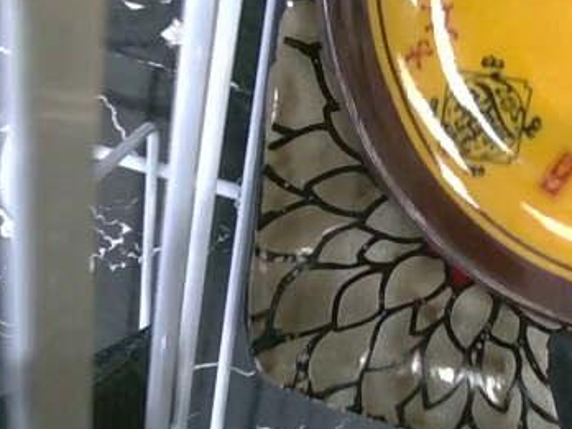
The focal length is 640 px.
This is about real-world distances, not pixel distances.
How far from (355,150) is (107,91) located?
0.075 m

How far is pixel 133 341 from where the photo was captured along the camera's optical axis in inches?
5.33

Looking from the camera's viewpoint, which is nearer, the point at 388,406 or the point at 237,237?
the point at 388,406

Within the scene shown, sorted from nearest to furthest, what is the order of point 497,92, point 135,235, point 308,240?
point 497,92, point 308,240, point 135,235

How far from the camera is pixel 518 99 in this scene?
0.432 ft

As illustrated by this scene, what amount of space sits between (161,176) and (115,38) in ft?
0.123

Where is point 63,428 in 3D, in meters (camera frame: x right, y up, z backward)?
(-0.032, -0.031, -0.094)

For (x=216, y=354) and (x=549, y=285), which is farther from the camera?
(x=216, y=354)

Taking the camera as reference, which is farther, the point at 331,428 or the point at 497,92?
the point at 331,428

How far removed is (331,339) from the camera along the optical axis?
0.521ft

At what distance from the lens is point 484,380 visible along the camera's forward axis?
15.4 cm

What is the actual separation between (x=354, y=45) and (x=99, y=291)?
0.120m

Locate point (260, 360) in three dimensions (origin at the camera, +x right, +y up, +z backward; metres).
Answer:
(-0.006, -0.037, -0.160)

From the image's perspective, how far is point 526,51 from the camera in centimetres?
12.9

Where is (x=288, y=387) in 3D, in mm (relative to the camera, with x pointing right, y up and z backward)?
(1, -43, -160)

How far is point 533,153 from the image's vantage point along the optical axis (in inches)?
5.24

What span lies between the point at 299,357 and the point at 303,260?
2.5 centimetres

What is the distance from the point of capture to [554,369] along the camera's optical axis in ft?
0.452

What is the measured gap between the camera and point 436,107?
0.134 meters

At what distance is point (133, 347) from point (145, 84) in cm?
7.7

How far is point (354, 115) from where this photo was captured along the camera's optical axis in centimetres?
13.6

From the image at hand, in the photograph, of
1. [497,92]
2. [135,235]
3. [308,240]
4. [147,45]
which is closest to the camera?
[497,92]

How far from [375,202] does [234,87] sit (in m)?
0.049
